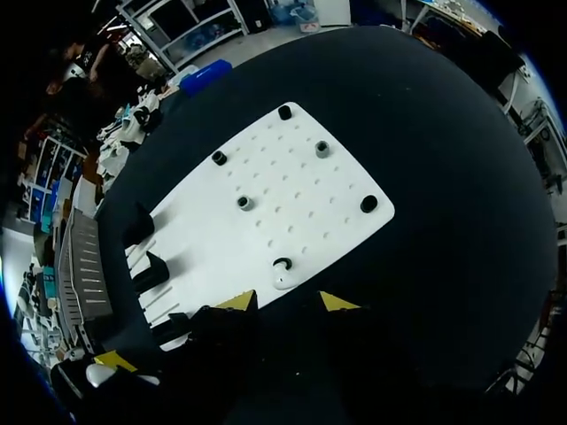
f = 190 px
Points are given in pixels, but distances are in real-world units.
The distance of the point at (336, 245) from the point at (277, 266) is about 0.047 meters.
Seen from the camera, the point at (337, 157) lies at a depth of 0.151 meters.
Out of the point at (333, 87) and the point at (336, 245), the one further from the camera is the point at (333, 87).
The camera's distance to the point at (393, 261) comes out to 0.132 meters.
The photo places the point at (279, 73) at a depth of 0.202 meters.
